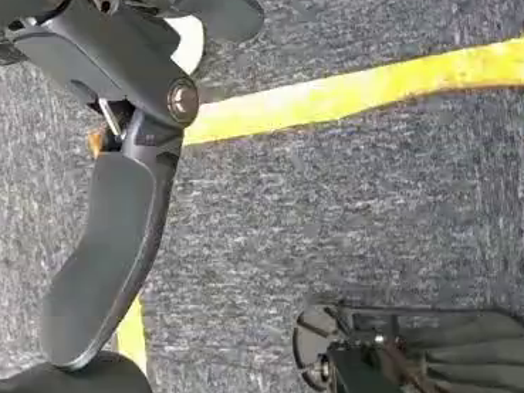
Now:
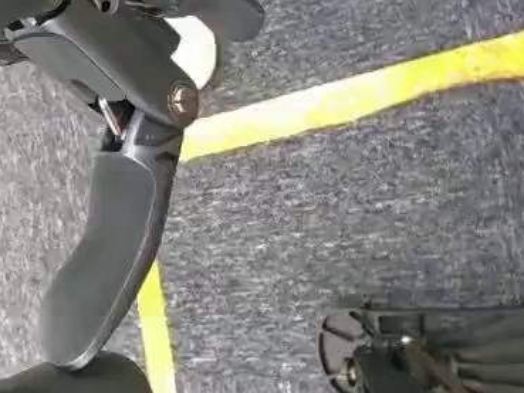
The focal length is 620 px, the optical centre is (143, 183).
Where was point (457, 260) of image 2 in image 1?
[433, 262]
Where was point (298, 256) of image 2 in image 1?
[276, 250]
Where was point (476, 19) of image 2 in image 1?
[465, 25]
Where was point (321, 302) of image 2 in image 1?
[296, 297]
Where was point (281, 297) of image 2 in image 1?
[257, 290]
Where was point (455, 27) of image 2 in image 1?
[443, 32]
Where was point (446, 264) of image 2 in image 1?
[421, 265]
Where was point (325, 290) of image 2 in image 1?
[301, 285]
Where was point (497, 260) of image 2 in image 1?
[471, 263]
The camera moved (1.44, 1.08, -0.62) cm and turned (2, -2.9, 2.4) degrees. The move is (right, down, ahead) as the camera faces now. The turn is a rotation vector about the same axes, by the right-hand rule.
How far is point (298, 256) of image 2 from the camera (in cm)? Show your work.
Same point in image 1: (276, 250)
Lens distortion: small
Corrected for the turn = (276, 250) rotated by (-2, 2.9, -2.4) degrees = (313, 267)
Disparity in x = 313 - 298 = 15 px
Pixels from centre = 313 - 143 = 170 px
Depth = (focal length × move right - pixels from centre × move ahead) / disparity = (620 × 1.44 - 170 × (-0.62)) / 15 = (892.8 - (-105.4)) / 15 = 998.2 / 15 = 66.5 cm
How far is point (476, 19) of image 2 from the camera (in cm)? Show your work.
Same point in image 1: (465, 25)
Lens distortion: small
Corrected for the turn = (465, 25) rotated by (-2, 2.9, -2.4) degrees = (496, 30)
Disparity in x = 496 - 476 = 20 px
Pixels from centre = 496 - 143 = 353 px
Depth = (focal length × move right - pixels from centre × move ahead) / disparity = (620 × 1.44 - 353 × (-0.62)) / 20 = (892.8 - (-218.86)) / 20 = 1111.66 / 20 = 55.6 cm
